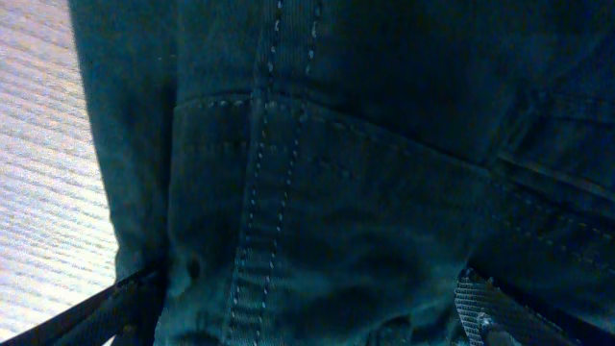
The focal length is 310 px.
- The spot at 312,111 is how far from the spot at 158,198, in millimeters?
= 53
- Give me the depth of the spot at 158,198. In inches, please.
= 3.7
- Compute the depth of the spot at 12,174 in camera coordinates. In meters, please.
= 0.096
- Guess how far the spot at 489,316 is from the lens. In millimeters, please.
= 79
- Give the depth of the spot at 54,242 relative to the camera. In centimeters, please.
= 10.4
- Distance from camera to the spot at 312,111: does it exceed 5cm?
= yes
